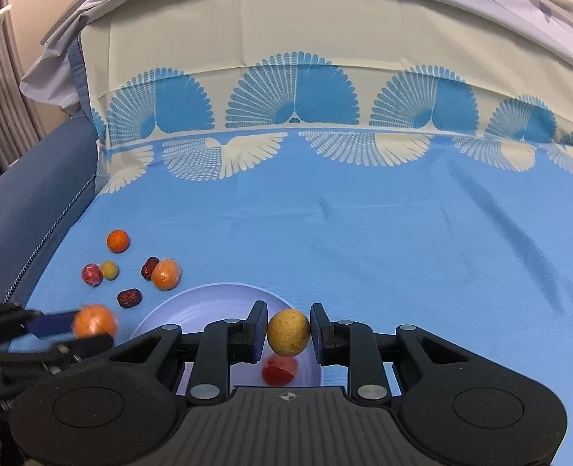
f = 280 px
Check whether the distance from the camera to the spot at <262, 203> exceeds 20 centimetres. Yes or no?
Yes
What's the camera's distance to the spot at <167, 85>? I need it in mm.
That's 509 millimetres.
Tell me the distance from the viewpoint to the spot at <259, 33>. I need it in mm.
Somewhere near 458 millimetres.
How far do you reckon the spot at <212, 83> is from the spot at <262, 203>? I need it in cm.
30.3 centimetres or so.
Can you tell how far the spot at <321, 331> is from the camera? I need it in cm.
Its depth is about 10.2 centimetres.
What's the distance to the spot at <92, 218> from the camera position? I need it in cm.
The spot at <92, 218> sits about 45.5 centimetres away.
